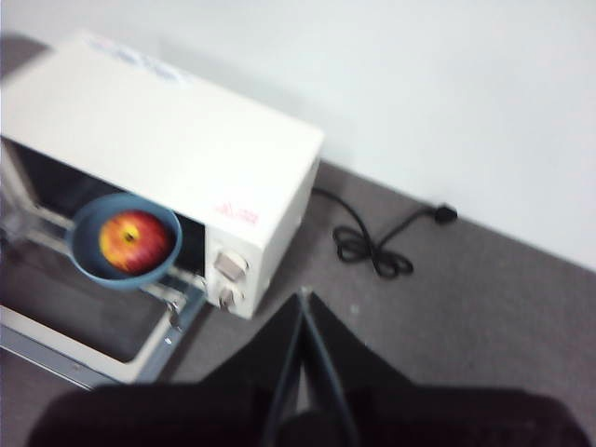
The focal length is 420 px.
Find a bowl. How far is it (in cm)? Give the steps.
Location: (88, 256)
Edge pixels: (73, 220), (173, 263)
Size in pixels = √((173 − 73)² + (263 − 220)²) = 109 px
Real size ≈ 12.5 cm
Distance from the camera = focal length × real size / size in pixels = 420 × 12.5 / 109 = 48.2 cm
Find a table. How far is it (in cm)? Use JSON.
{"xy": [484, 308], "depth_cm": 68.6}
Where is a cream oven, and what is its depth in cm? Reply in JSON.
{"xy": [178, 140], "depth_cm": 47.4}
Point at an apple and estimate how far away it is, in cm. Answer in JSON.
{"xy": [131, 240], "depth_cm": 46.8}
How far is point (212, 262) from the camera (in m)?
0.480
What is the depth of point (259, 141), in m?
0.500
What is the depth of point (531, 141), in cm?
63.1
